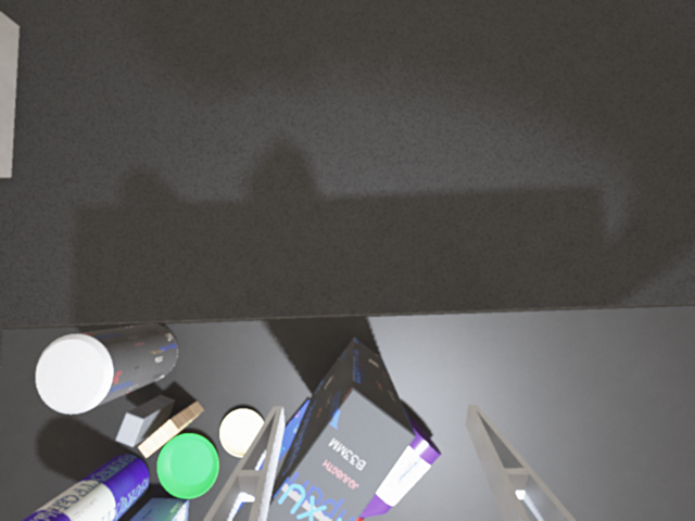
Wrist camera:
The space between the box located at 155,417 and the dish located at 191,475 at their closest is 2 centimeters.
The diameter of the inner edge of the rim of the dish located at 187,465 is 7 centimeters.
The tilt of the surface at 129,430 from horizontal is 0 degrees.
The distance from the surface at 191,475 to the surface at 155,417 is 9 centimeters.
